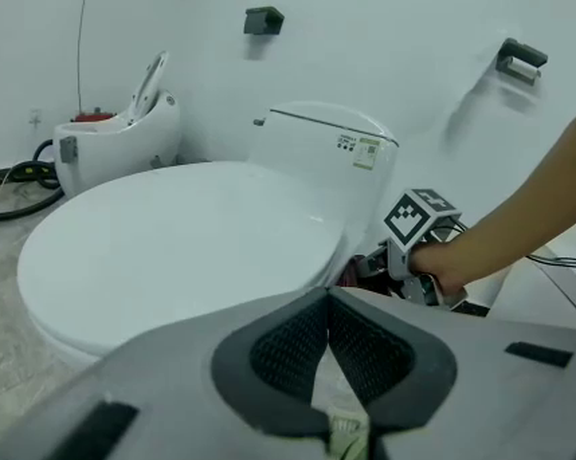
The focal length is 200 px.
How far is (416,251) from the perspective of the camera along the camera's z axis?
22.6cm

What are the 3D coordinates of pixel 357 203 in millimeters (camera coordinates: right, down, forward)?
(160, -59, 444)

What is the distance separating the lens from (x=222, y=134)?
3.505ft

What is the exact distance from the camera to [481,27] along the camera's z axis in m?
0.284

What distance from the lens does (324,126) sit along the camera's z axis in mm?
460

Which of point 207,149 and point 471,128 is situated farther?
point 207,149

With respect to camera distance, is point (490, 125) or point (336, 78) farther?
point (336, 78)

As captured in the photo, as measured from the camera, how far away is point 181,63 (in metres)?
1.068

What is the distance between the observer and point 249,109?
3.036ft

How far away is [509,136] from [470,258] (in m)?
0.705

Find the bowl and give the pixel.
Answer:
(177, 250)

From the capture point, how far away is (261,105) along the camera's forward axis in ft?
2.894

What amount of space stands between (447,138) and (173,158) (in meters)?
1.245

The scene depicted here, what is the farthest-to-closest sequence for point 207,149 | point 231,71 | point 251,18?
1. point 207,149
2. point 231,71
3. point 251,18

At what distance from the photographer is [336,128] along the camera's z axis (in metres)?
0.446

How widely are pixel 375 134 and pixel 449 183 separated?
1.484ft

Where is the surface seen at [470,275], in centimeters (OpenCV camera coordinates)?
(21.4, 6.7, 18.7)

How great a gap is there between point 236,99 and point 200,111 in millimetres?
317
